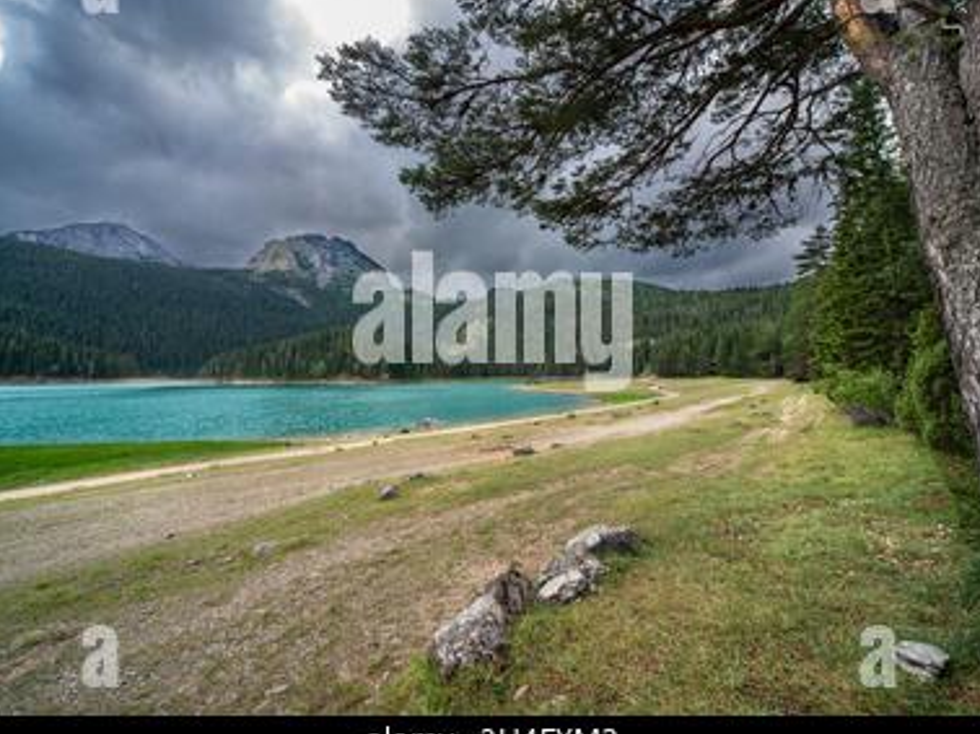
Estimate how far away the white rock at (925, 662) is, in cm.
322.1
